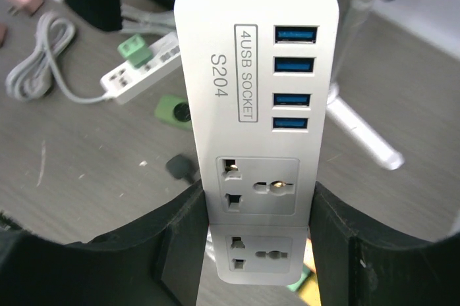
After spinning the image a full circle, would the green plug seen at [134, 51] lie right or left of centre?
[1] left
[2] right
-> 1
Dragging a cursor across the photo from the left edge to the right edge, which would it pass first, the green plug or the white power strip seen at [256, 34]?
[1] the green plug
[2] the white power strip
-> 1
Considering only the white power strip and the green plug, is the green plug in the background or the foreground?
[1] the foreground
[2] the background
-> 2
